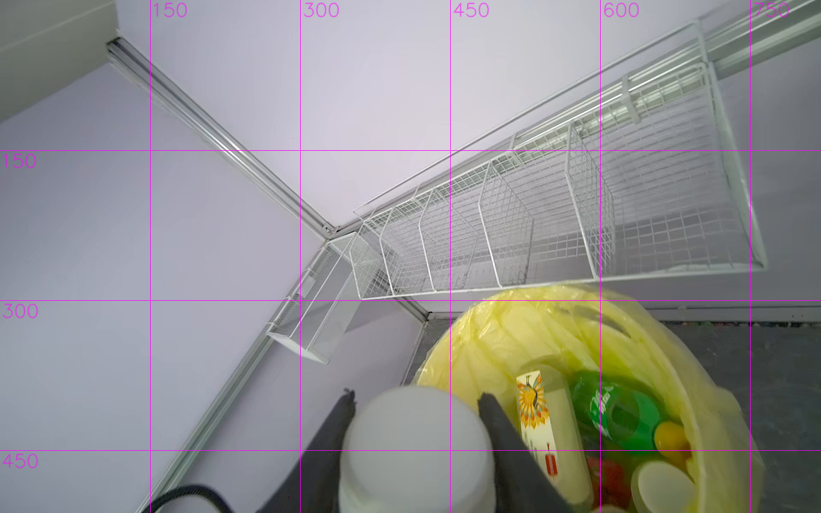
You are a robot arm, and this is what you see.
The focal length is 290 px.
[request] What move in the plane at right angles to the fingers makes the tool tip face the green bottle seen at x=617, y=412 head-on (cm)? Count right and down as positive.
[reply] 22.5, 20.9
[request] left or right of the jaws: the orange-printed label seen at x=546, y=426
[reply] right
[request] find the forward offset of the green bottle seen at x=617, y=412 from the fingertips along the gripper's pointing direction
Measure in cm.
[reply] 14.3
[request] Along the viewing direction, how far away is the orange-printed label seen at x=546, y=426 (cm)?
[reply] 34.1
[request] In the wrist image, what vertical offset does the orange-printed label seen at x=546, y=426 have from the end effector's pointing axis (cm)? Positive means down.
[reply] 24.4
